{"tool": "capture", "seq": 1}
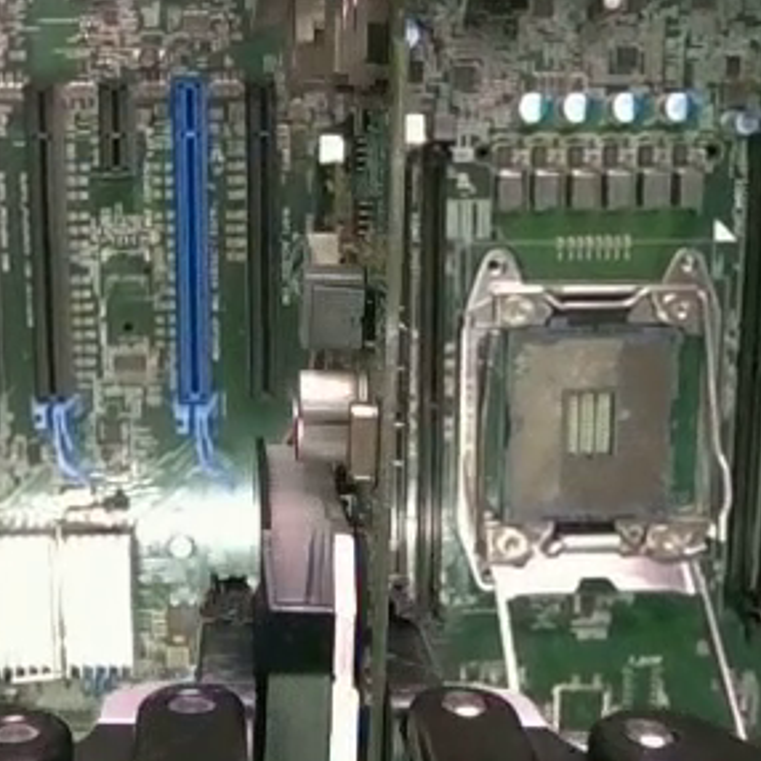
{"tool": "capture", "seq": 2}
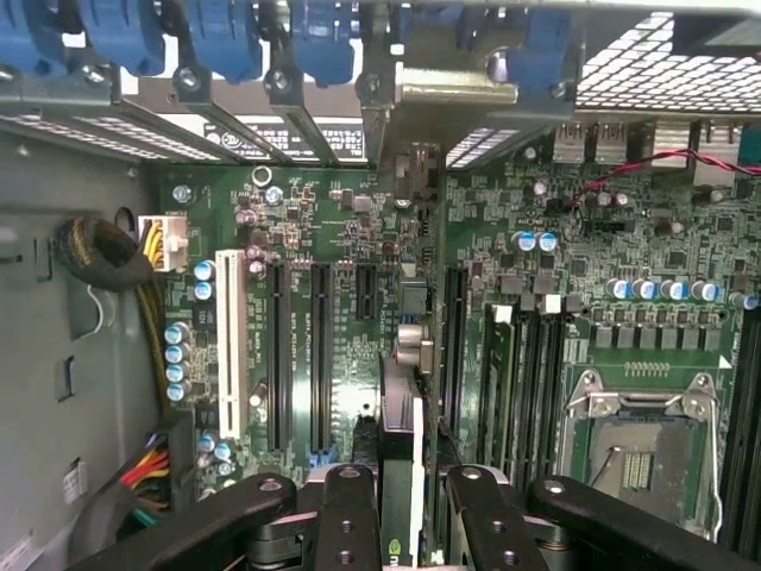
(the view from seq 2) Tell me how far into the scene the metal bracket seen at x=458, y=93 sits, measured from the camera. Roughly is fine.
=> about 10 cm
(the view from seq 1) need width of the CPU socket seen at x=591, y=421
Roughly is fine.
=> about 8 cm
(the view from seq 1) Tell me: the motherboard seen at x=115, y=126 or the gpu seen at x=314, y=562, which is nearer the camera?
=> the gpu
